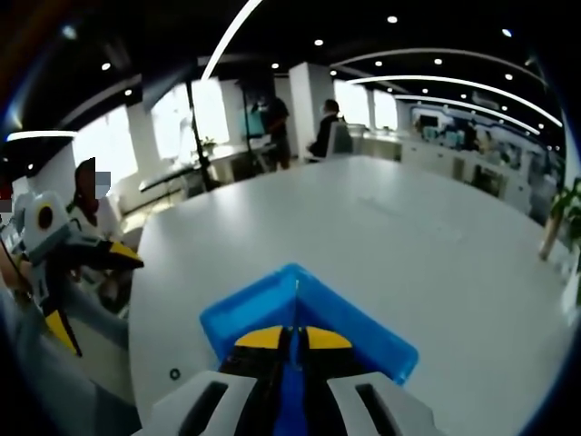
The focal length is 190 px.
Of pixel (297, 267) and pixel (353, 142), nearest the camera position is pixel (297, 267).
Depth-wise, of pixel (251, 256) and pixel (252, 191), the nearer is pixel (251, 256).
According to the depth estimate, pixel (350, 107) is 403.7 centimeters from the camera.
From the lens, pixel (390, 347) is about 12.8 centimeters away.
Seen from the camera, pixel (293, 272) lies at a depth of 21.8 centimeters.
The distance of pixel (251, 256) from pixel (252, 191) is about 36.0 centimeters.
